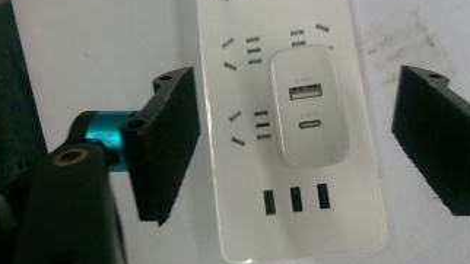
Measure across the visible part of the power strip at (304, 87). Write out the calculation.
Real size ~ 8.5 cm
Endpoints: (206, 99), (361, 81)
Apparent size = sqrt((361 - 206)**2 + (99 - 81)**2) = 156 px
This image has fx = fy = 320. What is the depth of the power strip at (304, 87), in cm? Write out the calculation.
Depth = focal length * real size / apparent size = 320 * 8.5 / 156 = 17.4 cm
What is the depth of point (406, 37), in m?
0.199
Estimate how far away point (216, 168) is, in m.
0.170
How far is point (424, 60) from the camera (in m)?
0.195
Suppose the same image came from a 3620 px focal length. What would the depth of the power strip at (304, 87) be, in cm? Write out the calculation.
Depth = focal length * real size / apparent size = 3620 * 8.5 / 156 = 197.2 cm
